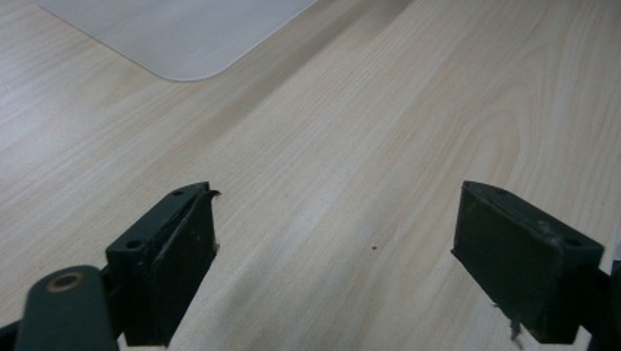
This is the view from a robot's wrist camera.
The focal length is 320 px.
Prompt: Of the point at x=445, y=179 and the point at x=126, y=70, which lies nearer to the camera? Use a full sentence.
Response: Depth-wise, of the point at x=445, y=179 and the point at x=126, y=70, the nearer is the point at x=445, y=179.

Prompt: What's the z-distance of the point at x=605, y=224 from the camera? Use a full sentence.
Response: Measured from the camera, the point at x=605, y=224 is 140 millimetres away.

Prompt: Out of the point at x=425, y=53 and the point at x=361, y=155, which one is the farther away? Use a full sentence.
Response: Between the point at x=425, y=53 and the point at x=361, y=155, the more distant from the lens is the point at x=425, y=53.

